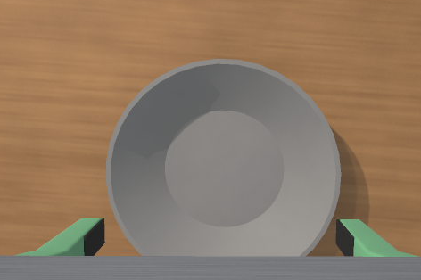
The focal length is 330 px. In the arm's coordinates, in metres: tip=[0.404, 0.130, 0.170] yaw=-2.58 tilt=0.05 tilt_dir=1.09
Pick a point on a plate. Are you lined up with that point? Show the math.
Plate: at (223, 164)
Going straight down, the gripper lands at: (230, 171)
Error right in the image ≈ -0.005 m
Error up in the image ≈ 0.005 m
Image right, in the arm's axes = (cos(yaw), sin(yaw)) = (cos(-2.58), sin(-2.58)) = (-0.846, -0.533)
Image up, in the arm's axes = (-sin(yaw), cos(yaw)) = (0.533, -0.846)
Move = error right × image right + error up × image up = -0.005 × (-0.846, -0.533) + 0.005 × (0.533, -0.846) = (0.007, -0.002) m
Target = tip + move = (0.404, 0.130) + (0.007, -0.002) = (0.411, 0.128) m
Length of the move = √(0.007² + (-0.002)²) = 0.007 m
Lined up (within 0.02 m)? 0.007 < 0.02, so yes
